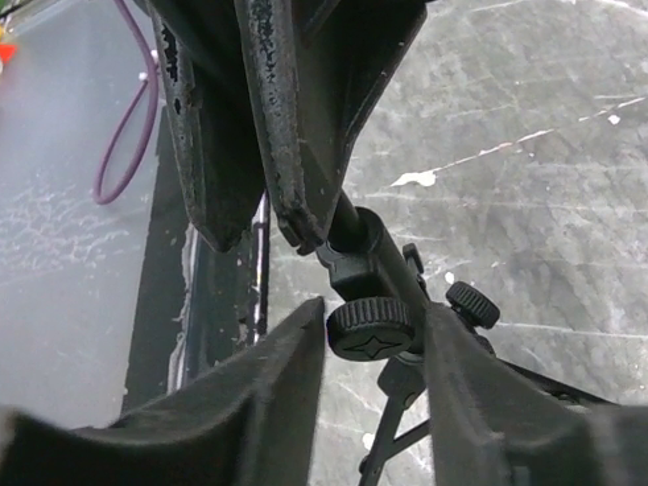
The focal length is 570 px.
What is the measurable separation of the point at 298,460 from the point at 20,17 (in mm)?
1022

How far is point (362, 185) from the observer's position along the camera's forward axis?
1.371 feet

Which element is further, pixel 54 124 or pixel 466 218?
pixel 54 124

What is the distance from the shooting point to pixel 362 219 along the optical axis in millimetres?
154

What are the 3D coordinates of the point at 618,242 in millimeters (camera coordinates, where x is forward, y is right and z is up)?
(301, 164, 0)

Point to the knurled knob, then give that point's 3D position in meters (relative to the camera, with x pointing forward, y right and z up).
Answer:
[370, 326], at (0.143, 0.012, -0.021)

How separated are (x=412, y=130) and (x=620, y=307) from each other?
0.199 metres

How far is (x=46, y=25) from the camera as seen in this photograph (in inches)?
33.91

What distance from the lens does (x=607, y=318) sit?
11.27 inches

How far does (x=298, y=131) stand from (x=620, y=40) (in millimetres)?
346

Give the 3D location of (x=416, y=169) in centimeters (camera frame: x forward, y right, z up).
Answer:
(40.0, 6.6, 5.2)

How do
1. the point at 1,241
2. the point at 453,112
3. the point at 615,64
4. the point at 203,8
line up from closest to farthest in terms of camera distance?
the point at 203,8 < the point at 615,64 < the point at 453,112 < the point at 1,241

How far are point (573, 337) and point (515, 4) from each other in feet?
0.883

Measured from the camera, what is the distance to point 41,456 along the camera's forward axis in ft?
0.129

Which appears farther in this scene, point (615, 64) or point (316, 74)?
point (615, 64)

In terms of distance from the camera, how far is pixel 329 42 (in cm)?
12.5

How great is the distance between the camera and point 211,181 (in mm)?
103

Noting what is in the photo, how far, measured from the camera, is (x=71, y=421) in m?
0.455
